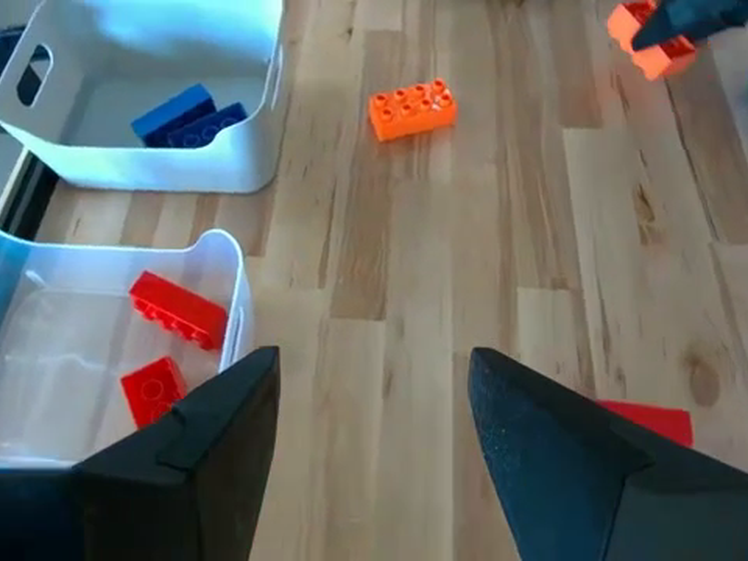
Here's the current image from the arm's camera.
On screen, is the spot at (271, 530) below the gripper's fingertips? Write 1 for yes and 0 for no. 1
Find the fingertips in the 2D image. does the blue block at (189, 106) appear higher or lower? higher
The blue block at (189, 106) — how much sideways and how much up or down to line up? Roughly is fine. left: 125 millimetres, up: 52 millimetres
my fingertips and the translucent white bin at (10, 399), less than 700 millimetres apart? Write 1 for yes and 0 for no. 1
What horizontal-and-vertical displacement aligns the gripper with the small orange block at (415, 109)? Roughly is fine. right: 49 millimetres, up: 50 millimetres
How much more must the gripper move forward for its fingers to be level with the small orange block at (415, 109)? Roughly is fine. approx. 315 millimetres
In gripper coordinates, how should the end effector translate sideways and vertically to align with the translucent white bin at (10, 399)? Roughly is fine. left: 224 millimetres, down: 127 millimetres
